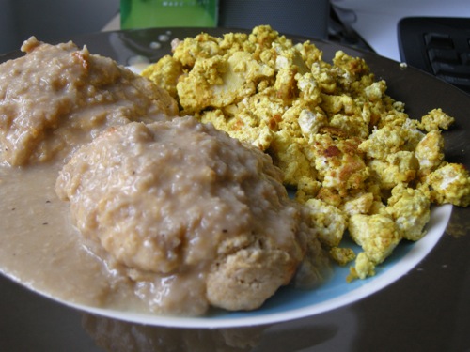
[INFO] the food on plate at (190, 216) width, estimated (centimeters): 6.0
[INFO] the food on plate at (190, 216) size along longest axis (centimeters): 9.0
[INFO] the food on plate at (190, 216) camera distance (centimeters): 26.0
